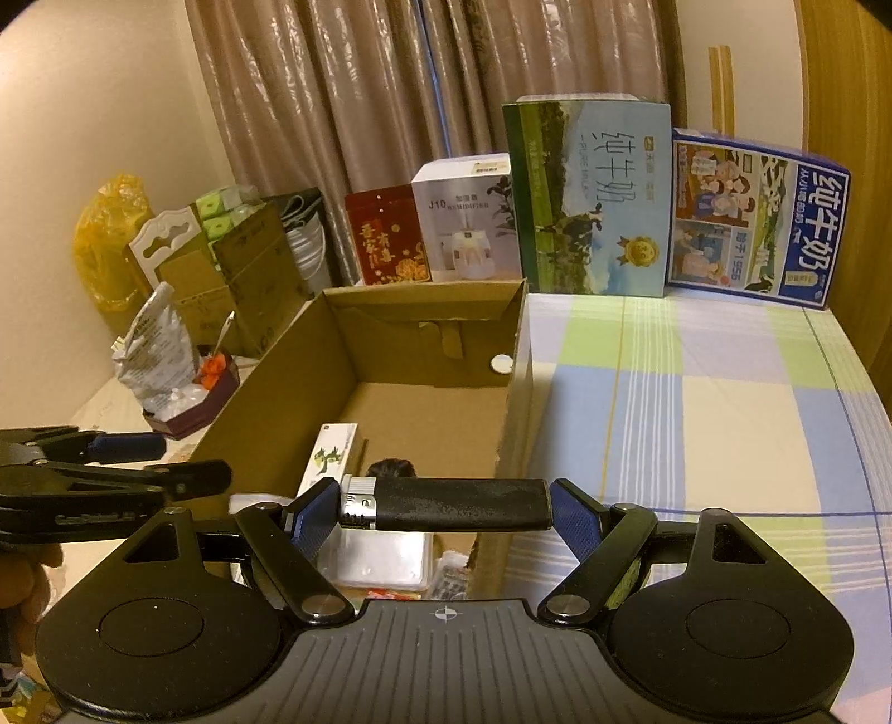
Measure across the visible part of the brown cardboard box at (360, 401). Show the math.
Actual span ≈ 17.7 cm
Edges: (352, 289), (366, 467)
Apparent span = √((366 - 352)² + (467 - 289)²) = 179 px
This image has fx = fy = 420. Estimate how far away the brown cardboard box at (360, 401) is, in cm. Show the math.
Distance from the camera = focal length × actual span / apparent span = 420 × 17.7 / 179 = 41.5 cm
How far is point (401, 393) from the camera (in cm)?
46.4
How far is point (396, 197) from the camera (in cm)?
53.8
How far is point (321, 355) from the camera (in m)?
0.418
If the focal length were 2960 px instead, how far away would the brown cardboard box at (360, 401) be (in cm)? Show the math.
Distance from the camera = focal length × actual span / apparent span = 2960 × 17.7 / 179 = 292.7 cm
